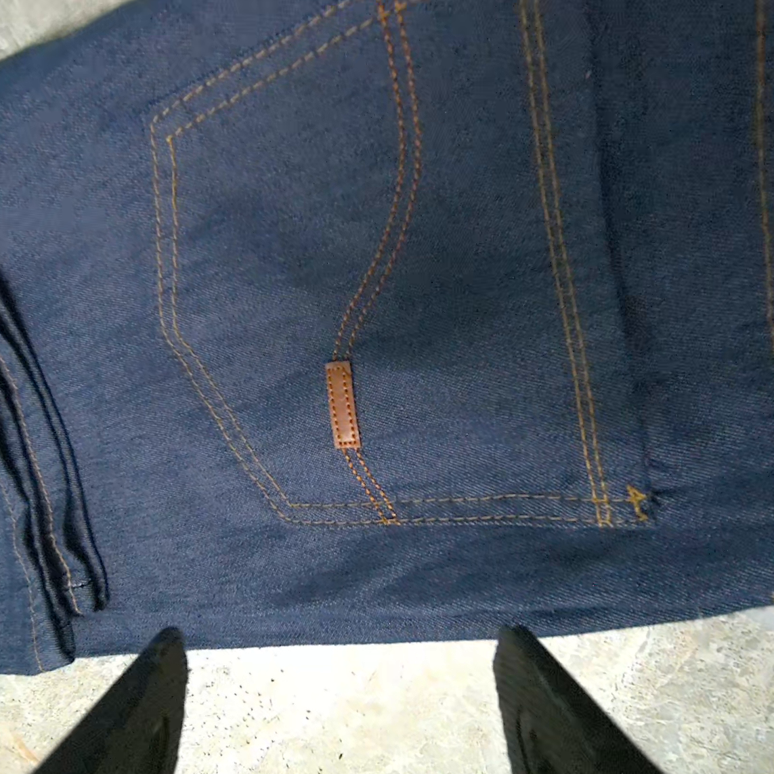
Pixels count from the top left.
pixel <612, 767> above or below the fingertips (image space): below
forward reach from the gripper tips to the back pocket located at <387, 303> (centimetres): 8.4
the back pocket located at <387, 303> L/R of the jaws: right
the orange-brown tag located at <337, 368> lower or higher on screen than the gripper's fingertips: higher
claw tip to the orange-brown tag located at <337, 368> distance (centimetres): 8.7
